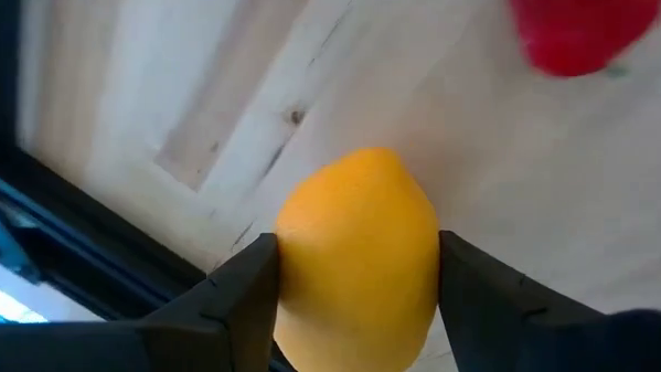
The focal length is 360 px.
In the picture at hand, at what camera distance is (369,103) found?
116 mm

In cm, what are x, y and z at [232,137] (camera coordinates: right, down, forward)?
(-3.8, -1.9, 13.6)

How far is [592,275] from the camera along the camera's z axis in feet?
0.42

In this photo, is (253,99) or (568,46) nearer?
(568,46)

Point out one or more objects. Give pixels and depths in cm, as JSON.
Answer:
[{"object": "small red berry", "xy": [580, 28], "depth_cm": 7.7}, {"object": "orange lemon", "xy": [356, 258], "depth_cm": 9.0}]

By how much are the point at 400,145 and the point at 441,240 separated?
0.04 metres

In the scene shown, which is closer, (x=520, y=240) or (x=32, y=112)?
(x=520, y=240)

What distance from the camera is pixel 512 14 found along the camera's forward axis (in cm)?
9.4

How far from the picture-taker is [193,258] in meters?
0.18

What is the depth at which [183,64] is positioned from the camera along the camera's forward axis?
0.12 metres

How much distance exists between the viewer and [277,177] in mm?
141

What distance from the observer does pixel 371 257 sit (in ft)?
0.30

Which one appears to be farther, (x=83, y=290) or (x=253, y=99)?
(x=83, y=290)

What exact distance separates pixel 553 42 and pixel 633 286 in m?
0.10

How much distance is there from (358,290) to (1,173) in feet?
0.61

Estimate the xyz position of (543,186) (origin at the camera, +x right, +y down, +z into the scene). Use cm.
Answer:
(6.8, 0.0, 11.5)

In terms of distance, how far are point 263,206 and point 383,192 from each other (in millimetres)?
69

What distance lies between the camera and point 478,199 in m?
0.12
